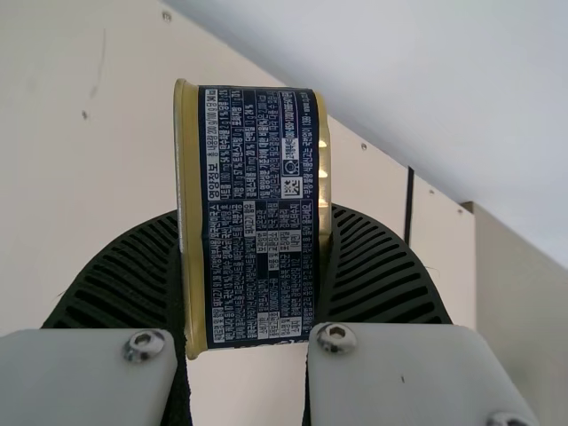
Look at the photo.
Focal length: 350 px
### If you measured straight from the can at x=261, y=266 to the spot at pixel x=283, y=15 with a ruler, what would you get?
I'd say 22.1 in.

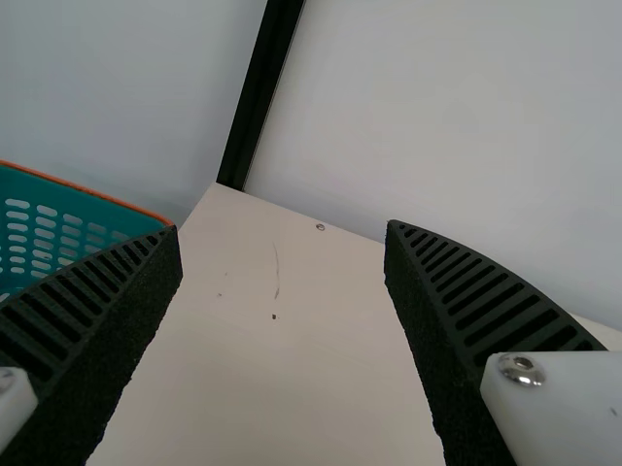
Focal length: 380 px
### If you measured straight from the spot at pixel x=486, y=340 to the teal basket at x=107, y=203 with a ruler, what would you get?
I'd say 19.8 in.

